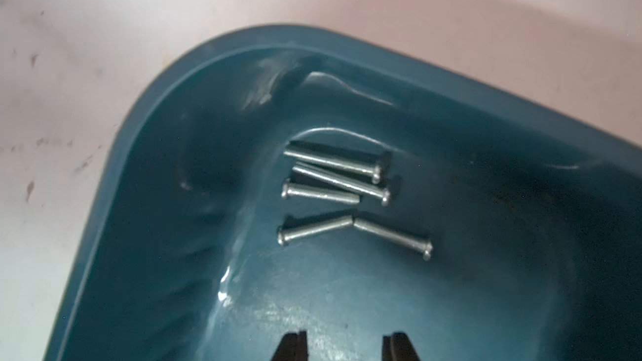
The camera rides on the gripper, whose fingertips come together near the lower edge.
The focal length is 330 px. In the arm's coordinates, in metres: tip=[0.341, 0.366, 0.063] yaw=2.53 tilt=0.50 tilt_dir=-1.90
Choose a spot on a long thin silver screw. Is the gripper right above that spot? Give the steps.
Long thin silver screw: at (421, 245)
Where the gripper would land: (374, 291)
Offset right in the image ≈ 0.020 m
Offset up in the image ≈ 0.020 m
Image right, in the arm's axes = (cos(yaw), sin(yaw)) = (cos(2.53), sin(2.53)) = (-0.819, 0.574)
Image up, in the arm's axes = (-sin(yaw), cos(yaw)) = (-0.574, -0.819)
Move = offset right × image right + offset up × image up = 0.020 × (-0.819, 0.574) + 0.020 × (-0.574, -0.819) = (-0.028, -0.005) m
Target = tip + move = (0.341, 0.366) + (-0.028, -0.005) = (0.313, 0.361) m
Distance to move = √((-0.028)² + (-0.005)²) = 0.028 m
Lined up (within 0.02 m)? 0.028 ≥ 0.02, so no
